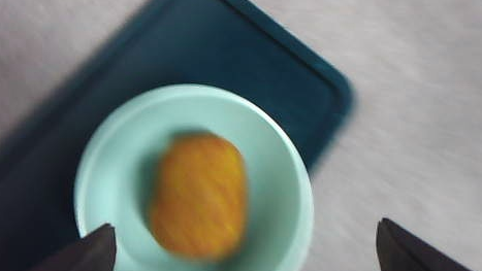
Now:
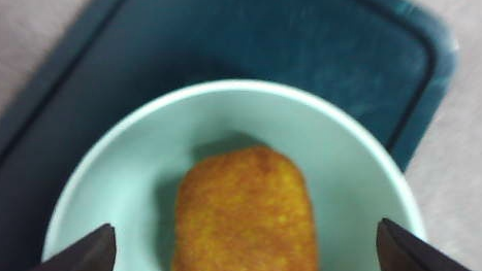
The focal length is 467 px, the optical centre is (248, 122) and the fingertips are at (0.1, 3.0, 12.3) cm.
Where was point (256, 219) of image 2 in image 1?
[210, 179]
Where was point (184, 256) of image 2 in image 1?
[163, 199]
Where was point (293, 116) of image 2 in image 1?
[238, 118]
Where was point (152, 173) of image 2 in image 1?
[143, 152]
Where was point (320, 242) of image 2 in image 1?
[250, 201]
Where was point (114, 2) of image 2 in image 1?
[130, 36]
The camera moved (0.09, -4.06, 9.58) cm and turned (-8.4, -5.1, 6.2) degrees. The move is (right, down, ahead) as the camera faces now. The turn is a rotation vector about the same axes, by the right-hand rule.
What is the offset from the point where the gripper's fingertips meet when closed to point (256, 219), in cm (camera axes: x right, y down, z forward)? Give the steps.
Match in image 1: (210, 179)
Lens distortion: small
Without the rotation = (210, 179) rotated by (8.4, 5.1, -6.2) degrees = (254, 112)
Parallax in y = 112 - 219 = -107 px
Pixels from centre = 112 - 122 = -10 px
Depth = (focal length * move down - pixels from centre * move ahead) / parallax = (467 * (-4.06) - (-10) * 9.58) / (-107) = (-1896.02 - (-95.8)) / (-107) = -1800.22 / (-107) = 16.8 cm
Right of the camera = (x - centre x) * depth / focal length = (256 - 248) * 16.8 / 467 = 0.3 cm
Down from the camera = (y - centre y) * depth / focal length = (219 - 122) * 16.8 / 467 = 3.5 cm
Offset = (right, down, depth) - fingertips = (0.3, 3.5, 16.8) - (0.1, 3.0, 12.3) = (0.2, 0.5, 4.5) cm
Between the fingers? no
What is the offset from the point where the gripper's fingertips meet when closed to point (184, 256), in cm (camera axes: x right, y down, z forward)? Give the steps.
Match in image 1: (163, 199)
Lens distortion: small
Without the rotation = (163, 199) rotated by (8.4, 5.1, -6.2) degrees = (211, 136)
Parallax in y = 136 - 256 = -120 px
Pixels from centre = 136 - 122 = 14 px
Depth = (focal length * move down - pixels from centre * move ahead) / parallax = (467 * (-4.06) - 14 * 9.58) / (-120) = (-1896.02 - 134.12) / (-120) = -2030.14 / (-120) = 16.9 cm
Right of the camera = (x - centre x) * depth / focal length = (184 - 248) * 16.9 / 467 = -2.3 cm
Down from the camera = (y - centre y) * depth / focal length = (256 - 122) * 16.9 / 467 = 4.8 cm
Offset = (right, down, depth) - fingertips = (-2.3, 4.8, 16.9) - (0.1, 3.0, 12.3) = (-2.4, 1.8, 4.6) cm
Between the fingers? no
